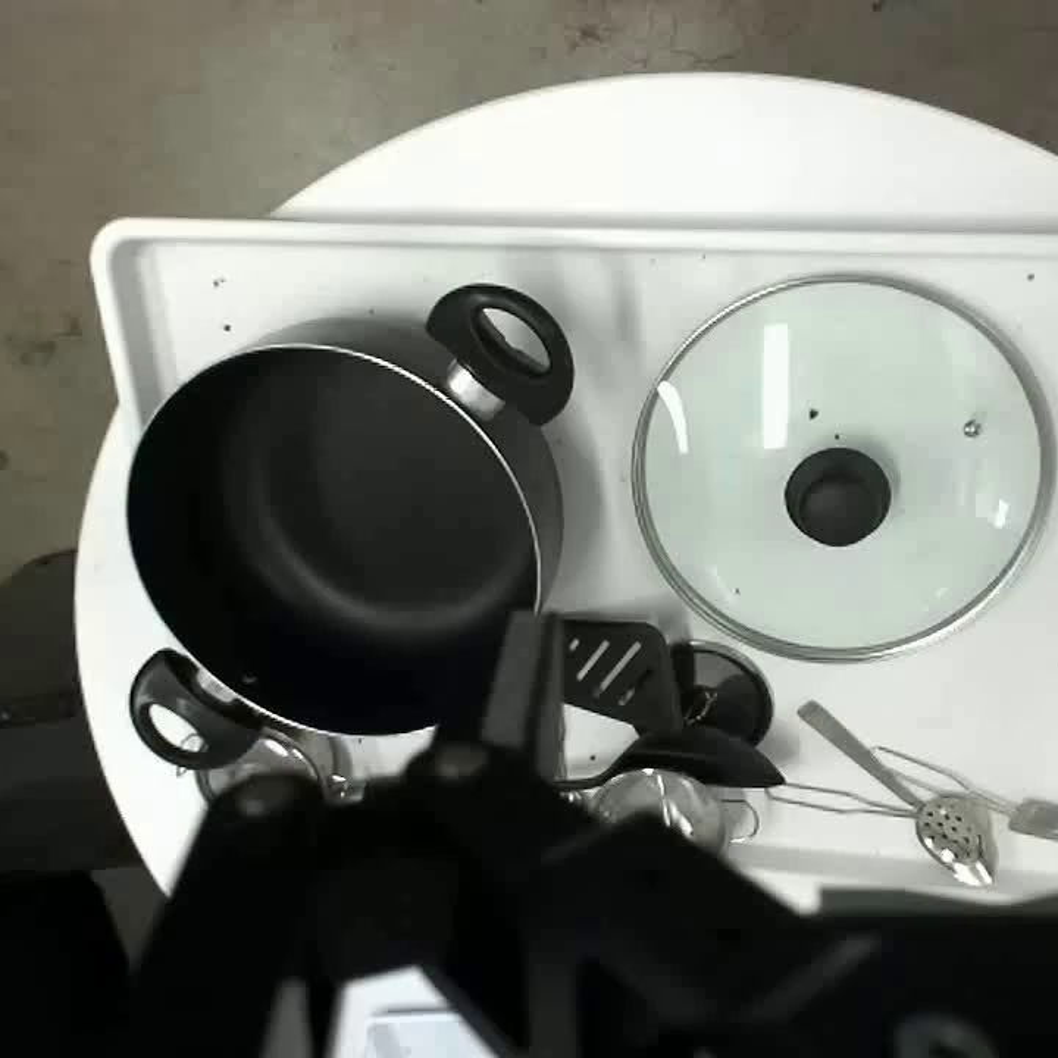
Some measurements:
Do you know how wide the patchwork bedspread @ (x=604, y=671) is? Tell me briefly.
I don't see any patchwork bedspread in this image.

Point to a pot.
(x=346, y=531)

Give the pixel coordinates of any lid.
(x=844, y=425)

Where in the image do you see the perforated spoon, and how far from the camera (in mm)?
(x=954, y=832), 742 mm

